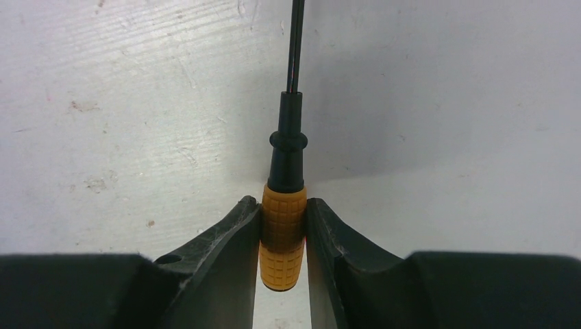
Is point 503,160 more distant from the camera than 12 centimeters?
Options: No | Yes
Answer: Yes
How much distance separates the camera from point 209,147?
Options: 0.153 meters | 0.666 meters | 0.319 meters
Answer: 0.153 meters
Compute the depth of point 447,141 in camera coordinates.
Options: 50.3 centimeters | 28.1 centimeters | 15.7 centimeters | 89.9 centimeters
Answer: 15.7 centimeters
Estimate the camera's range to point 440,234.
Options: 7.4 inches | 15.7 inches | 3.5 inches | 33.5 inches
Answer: 7.4 inches
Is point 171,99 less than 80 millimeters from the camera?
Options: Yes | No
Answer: No
